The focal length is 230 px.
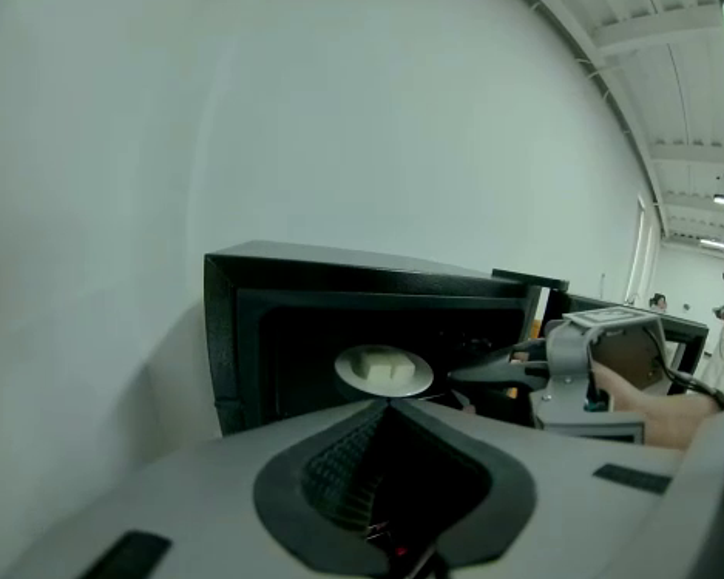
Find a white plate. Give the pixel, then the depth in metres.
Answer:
(352, 371), 0.334 metres

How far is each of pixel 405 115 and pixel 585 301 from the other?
70.6 cm

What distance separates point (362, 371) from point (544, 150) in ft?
4.199

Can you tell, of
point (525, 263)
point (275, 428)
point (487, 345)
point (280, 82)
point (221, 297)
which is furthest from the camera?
point (525, 263)

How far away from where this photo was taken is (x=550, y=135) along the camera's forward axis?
82.2 centimetres

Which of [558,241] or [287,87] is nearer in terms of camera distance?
[287,87]

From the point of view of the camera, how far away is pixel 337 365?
13.31 inches

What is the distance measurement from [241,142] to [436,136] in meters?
0.583

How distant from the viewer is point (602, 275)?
4.262 ft

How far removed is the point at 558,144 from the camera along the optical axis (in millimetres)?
852

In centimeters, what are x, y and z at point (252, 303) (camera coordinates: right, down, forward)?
(-7.4, 0.9, 15.2)

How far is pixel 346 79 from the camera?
0.538m

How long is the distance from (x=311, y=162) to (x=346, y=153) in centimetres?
10.2

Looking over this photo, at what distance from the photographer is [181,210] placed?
0.497 m

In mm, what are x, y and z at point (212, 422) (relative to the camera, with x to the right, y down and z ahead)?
(-497, 428, 646)

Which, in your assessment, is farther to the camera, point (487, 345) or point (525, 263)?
point (525, 263)

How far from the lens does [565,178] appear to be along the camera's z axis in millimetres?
913

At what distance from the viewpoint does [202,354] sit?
1.970ft
